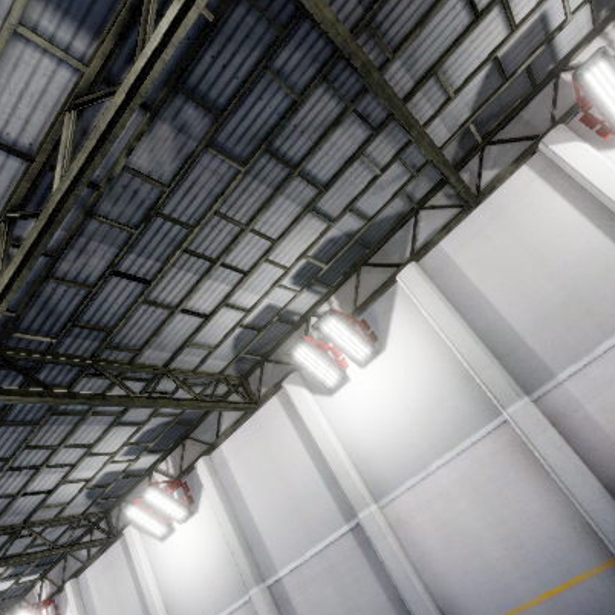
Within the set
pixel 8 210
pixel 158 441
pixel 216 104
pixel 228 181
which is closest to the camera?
pixel 8 210

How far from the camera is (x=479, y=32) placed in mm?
9106

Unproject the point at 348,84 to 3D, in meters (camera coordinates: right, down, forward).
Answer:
(0.66, -3.63, 8.51)

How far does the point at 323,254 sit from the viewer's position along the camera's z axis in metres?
11.6

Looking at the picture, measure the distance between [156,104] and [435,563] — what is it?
992cm

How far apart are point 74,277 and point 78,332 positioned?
1.50 meters

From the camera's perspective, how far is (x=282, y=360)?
1338cm

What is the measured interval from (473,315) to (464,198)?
2.55 m

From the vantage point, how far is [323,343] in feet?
40.5

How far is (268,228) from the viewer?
1008cm

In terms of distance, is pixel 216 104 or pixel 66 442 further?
pixel 66 442

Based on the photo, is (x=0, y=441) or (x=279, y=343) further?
(x=279, y=343)

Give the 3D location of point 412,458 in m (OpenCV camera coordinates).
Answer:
(2.33, 3.40, 10.68)

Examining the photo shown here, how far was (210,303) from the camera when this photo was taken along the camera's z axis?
1092cm

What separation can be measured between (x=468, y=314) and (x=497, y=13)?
5.46 meters

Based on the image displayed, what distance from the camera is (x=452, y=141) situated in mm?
10801

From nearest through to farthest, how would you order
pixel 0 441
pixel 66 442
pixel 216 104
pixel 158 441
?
pixel 216 104 < pixel 0 441 < pixel 66 442 < pixel 158 441

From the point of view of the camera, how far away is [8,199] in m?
7.01

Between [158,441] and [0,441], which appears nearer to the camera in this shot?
[0,441]

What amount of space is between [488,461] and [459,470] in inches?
25.1

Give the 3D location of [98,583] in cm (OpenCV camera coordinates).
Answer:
(-722, 957, 1593)

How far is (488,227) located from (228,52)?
6.48m

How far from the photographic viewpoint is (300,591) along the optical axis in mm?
11539
